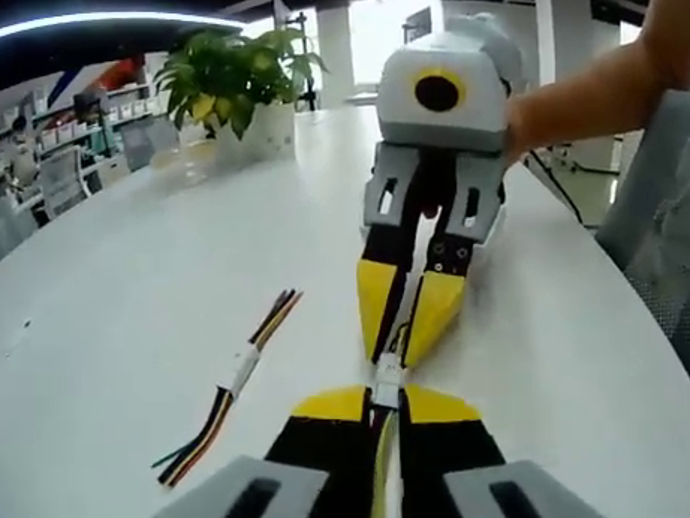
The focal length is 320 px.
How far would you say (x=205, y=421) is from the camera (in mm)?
143

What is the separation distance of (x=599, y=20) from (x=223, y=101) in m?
6.219

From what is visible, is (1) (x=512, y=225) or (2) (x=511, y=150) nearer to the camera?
(2) (x=511, y=150)

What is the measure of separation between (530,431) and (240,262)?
10.24 inches

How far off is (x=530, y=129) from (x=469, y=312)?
0.509 ft

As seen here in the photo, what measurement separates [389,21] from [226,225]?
562.5cm

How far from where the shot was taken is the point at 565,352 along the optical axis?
5.62 inches

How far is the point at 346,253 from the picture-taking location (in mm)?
272

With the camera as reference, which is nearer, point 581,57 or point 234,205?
point 234,205

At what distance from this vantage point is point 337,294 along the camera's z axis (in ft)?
0.739

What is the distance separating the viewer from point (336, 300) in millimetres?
220

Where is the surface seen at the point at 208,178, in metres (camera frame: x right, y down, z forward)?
(-0.284, -0.158, 0.594)

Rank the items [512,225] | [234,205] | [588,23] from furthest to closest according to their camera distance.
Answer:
[588,23] → [234,205] → [512,225]

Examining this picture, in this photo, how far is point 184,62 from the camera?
0.512m

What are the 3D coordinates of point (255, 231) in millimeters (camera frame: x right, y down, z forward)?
(-99, -29, 337)

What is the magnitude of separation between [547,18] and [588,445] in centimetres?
545.6

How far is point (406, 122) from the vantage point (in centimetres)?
16.5

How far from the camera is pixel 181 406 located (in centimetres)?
15.1

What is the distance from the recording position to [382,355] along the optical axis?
146mm

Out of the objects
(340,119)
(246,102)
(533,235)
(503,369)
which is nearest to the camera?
(503,369)

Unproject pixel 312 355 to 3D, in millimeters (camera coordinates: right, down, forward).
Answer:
(-20, 56, 179)

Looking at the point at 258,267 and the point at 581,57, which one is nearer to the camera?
the point at 258,267

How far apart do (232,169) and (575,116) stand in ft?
2.020
